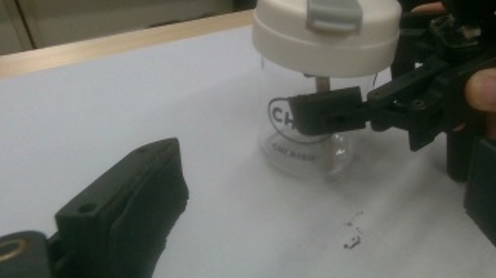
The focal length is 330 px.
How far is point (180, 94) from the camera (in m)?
0.302
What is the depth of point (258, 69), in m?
0.358
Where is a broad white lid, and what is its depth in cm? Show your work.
Position in the image: (320, 48)
Edge pixels: (255, 19), (399, 36)
Size in pixels = sqrt((399 - 255)^2 + (36 - 19)^2) = 145 px
Physical size: about 7.5 cm
Distance from the camera = focal length * physical size / size in pixels = 330 * 7.5 / 145 = 17.1 cm
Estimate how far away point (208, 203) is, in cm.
20.7
